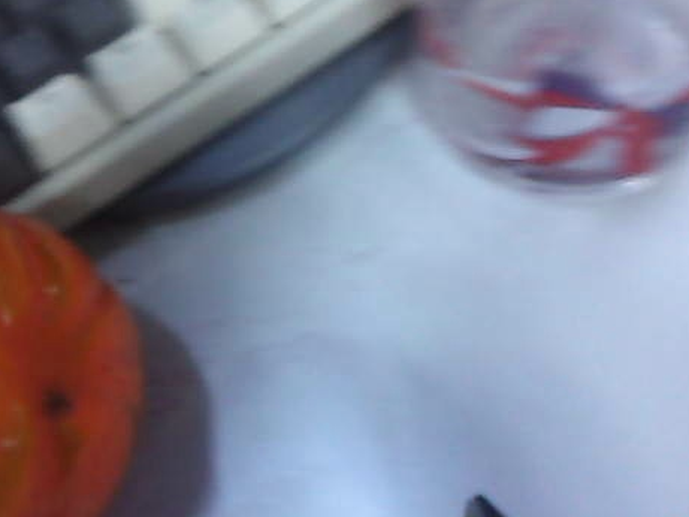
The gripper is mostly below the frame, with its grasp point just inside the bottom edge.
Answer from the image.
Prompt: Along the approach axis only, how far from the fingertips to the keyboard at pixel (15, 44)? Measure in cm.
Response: 11.1 cm

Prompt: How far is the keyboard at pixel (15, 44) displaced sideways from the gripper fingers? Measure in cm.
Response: 5.7 cm to the left

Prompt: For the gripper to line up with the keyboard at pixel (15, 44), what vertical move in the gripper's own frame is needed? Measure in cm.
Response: 3.7 cm up

